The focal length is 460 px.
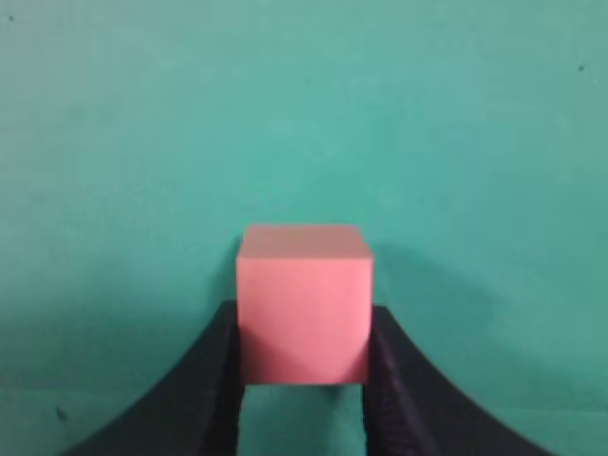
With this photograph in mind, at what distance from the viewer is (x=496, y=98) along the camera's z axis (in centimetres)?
14.5

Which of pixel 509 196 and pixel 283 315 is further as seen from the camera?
pixel 509 196

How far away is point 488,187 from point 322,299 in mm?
69

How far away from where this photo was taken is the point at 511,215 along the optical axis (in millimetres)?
146

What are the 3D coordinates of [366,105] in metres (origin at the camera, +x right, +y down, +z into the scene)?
(0.018, -0.032, 0.143)

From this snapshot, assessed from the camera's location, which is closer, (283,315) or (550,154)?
(283,315)

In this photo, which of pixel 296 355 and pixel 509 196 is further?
pixel 509 196

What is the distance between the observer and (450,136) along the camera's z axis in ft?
0.48

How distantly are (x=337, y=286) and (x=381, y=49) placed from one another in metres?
0.08

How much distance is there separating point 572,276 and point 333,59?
0.10 metres

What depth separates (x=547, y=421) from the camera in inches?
5.90

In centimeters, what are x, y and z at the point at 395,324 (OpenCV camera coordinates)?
(2.0, 2.6, 10.6)

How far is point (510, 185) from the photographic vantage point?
14.6 centimetres

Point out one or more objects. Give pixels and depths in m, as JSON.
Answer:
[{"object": "cube block", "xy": [305, 302], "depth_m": 0.110}]

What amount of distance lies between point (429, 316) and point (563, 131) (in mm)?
71

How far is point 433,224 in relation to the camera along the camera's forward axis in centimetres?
14.5

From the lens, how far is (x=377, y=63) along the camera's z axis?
0.14 metres

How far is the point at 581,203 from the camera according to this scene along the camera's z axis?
0.483ft
